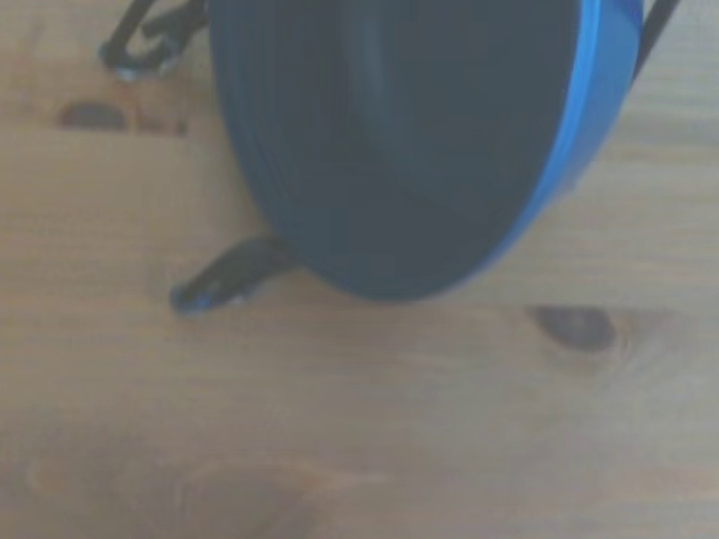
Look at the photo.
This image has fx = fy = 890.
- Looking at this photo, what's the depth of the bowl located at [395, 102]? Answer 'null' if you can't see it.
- 27.3 centimeters from the camera.
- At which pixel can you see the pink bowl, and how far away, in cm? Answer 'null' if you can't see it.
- null
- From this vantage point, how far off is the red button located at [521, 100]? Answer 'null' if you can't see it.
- null
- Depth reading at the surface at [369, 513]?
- Approximately 25.6 centimeters.
